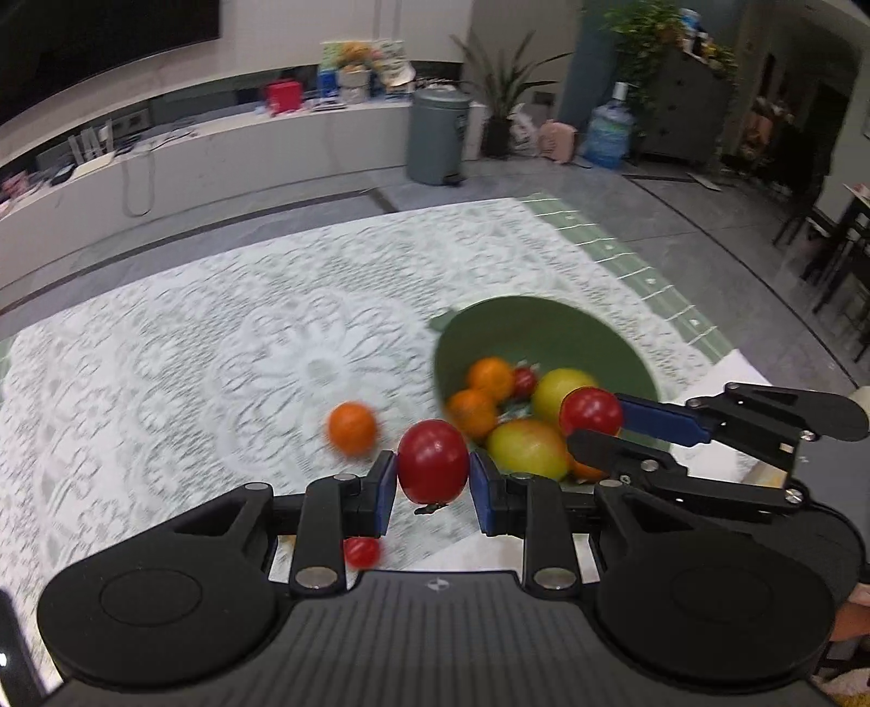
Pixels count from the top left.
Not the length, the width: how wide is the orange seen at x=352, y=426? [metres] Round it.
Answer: 0.04m
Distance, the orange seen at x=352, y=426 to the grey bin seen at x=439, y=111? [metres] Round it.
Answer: 1.51m
